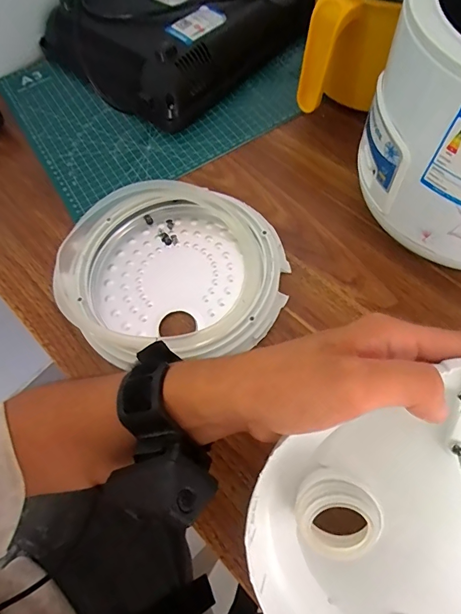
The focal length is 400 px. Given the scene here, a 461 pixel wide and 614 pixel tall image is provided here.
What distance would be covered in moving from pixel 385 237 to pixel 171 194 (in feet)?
0.710

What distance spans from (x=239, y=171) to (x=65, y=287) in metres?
0.219

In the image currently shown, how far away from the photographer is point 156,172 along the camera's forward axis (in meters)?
0.443

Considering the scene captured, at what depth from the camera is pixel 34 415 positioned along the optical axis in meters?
0.275

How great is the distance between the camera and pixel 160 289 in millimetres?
373

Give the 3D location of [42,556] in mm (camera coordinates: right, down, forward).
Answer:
(-195, 258, 413)

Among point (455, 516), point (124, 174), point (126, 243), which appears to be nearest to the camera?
point (455, 516)

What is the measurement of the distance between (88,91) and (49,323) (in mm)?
318

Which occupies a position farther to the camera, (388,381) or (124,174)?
(124,174)

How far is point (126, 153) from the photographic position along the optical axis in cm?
45.5

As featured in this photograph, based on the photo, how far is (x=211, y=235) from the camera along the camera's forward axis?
0.397 m

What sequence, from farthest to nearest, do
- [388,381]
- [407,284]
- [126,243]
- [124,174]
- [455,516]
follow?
1. [124,174]
2. [126,243]
3. [407,284]
4. [455,516]
5. [388,381]

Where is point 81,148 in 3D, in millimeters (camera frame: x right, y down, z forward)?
(-174, -186, 467)

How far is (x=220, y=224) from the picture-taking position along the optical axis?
1.315 ft

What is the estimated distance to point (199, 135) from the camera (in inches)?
17.87

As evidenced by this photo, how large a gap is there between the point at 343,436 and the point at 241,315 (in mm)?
137

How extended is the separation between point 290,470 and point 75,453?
147 mm

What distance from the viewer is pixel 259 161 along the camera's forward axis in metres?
0.442

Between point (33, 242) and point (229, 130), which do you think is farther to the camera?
point (229, 130)

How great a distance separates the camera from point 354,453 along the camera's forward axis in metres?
0.228

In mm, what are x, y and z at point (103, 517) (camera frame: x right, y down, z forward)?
(-131, 218, 414)

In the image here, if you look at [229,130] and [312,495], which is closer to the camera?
[312,495]

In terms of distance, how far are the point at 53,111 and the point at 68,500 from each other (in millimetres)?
465
